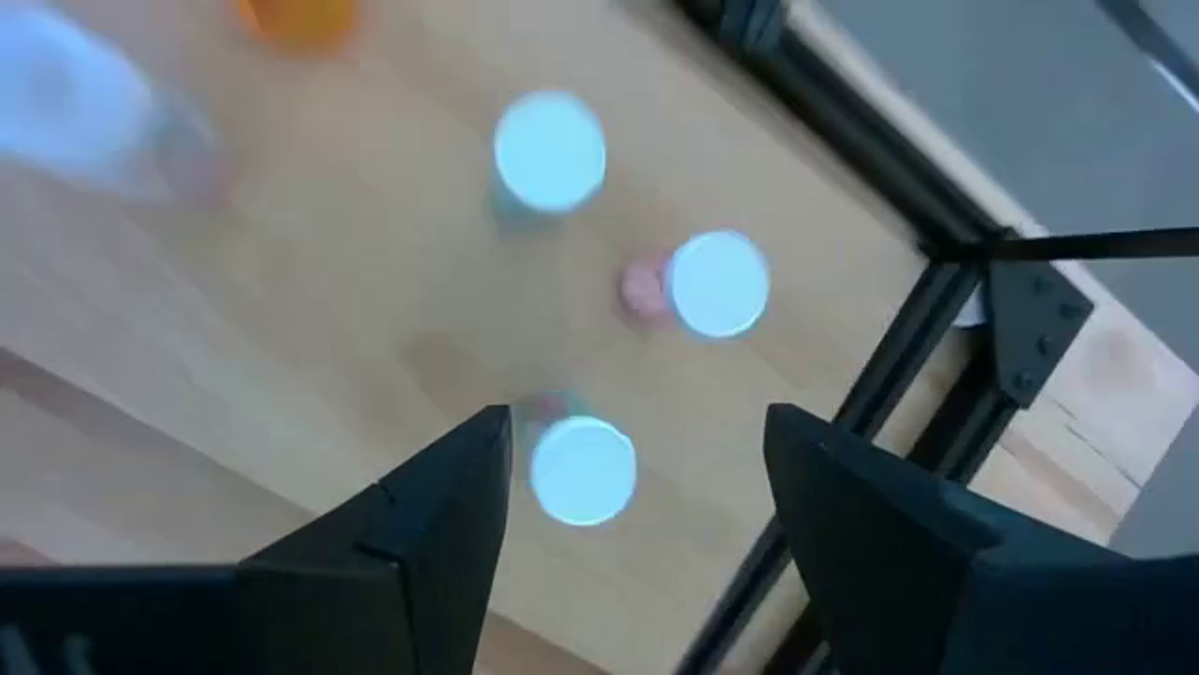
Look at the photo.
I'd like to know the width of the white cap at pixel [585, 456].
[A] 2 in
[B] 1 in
B
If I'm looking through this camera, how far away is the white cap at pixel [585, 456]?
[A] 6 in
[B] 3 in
A
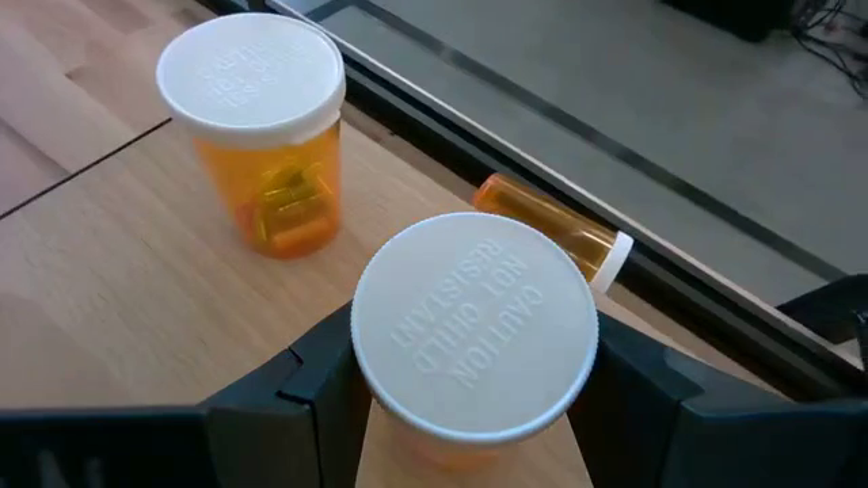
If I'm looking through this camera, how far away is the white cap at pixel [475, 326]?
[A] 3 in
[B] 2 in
A
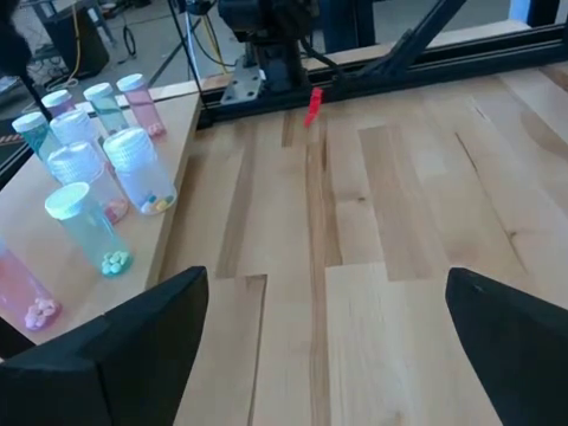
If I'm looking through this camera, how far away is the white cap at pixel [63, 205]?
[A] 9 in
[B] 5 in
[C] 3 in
A
